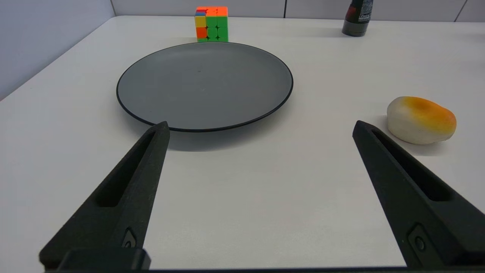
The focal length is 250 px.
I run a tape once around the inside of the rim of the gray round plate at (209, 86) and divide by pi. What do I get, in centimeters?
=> 20.7
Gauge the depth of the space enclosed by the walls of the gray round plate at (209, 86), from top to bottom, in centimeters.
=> 1.6
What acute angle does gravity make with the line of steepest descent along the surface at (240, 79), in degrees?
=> 87
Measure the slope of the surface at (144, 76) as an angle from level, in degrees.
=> 22
